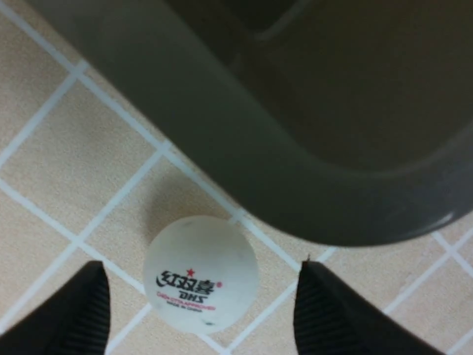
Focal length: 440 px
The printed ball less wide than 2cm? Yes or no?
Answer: No.
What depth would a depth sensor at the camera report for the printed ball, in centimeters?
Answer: 13.4
